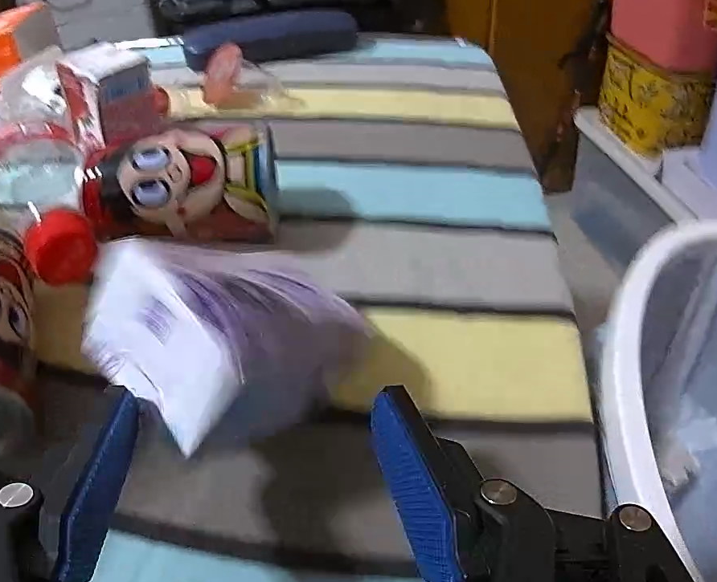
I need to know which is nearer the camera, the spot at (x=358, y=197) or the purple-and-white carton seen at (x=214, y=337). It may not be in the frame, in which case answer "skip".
purple-and-white carton seen at (x=214, y=337)
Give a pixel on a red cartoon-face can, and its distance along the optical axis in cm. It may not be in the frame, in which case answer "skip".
(x=190, y=181), 18.4 centimetres
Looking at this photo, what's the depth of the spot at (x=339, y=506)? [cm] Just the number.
14.1
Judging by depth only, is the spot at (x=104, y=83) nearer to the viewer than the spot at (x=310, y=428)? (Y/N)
N
